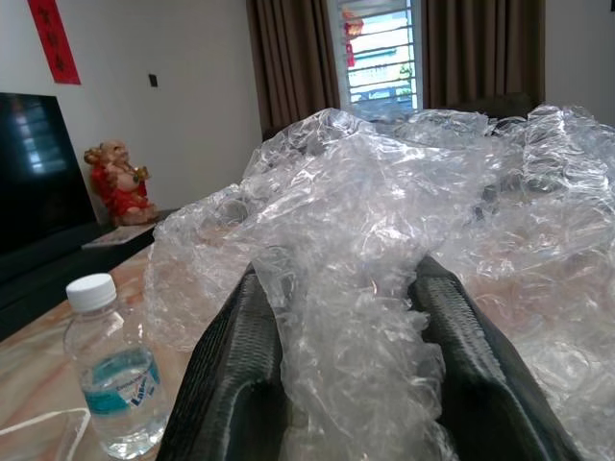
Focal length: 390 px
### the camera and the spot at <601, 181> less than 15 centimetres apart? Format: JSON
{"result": true}

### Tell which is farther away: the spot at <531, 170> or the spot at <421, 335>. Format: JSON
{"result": "spot at <531, 170>"}

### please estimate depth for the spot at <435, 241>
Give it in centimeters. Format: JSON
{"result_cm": 8.7}

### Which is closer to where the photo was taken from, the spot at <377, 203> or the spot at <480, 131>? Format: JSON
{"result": "spot at <377, 203>"}

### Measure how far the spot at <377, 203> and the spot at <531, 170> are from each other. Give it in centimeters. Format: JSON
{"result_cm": 4.8}

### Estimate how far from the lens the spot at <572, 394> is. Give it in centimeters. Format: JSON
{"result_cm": 8.4}

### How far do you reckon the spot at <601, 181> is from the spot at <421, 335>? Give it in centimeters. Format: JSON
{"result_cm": 7.1}

